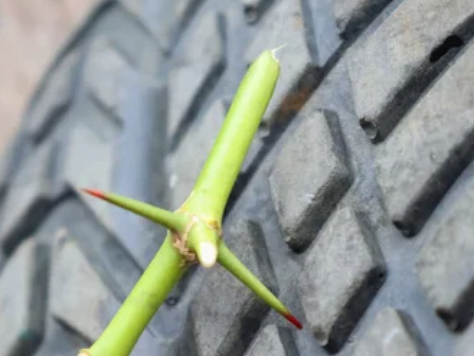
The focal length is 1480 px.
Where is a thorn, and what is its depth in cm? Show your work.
Pixel: (254, 283)
Endpoints: (221, 251), (300, 327)
Apparent size = √((300 − 221)² + (327 − 251)²) = 110 px
True size ≈ 1.8 cm
Depth = focal length × true size ÷ apparent size = 1480 × 1.8 ÷ 110 = 24.2 cm
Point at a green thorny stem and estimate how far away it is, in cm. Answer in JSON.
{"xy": [133, 314], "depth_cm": 25.7}
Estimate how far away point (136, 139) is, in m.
0.316
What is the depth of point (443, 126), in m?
0.243
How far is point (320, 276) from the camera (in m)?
0.251
